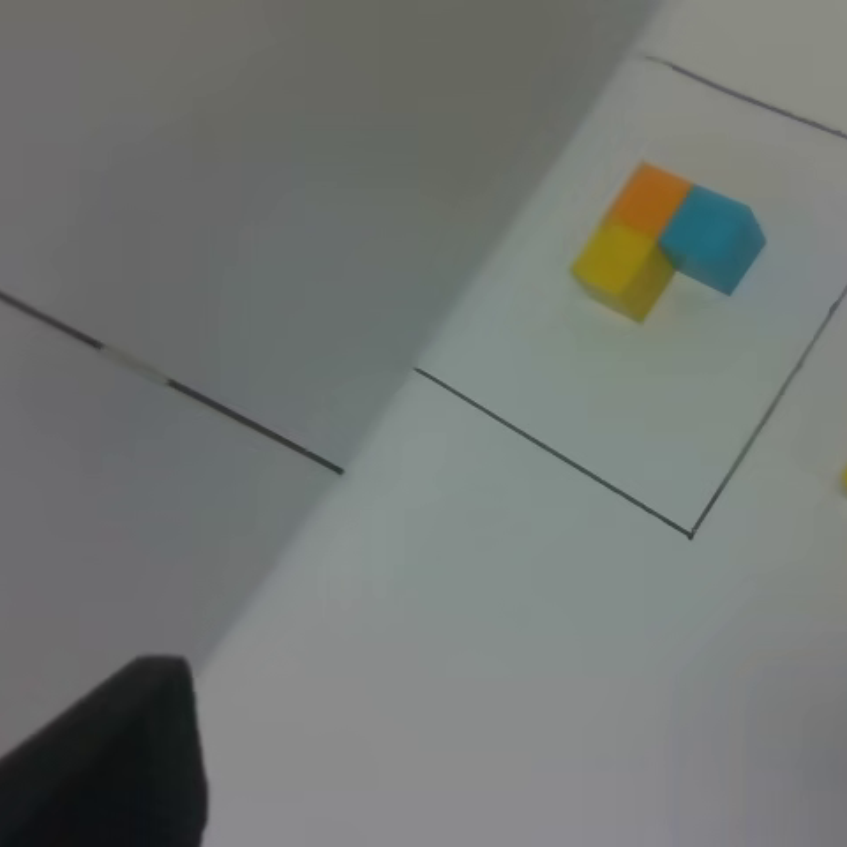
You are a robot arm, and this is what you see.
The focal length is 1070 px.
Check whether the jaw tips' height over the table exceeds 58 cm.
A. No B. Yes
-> A
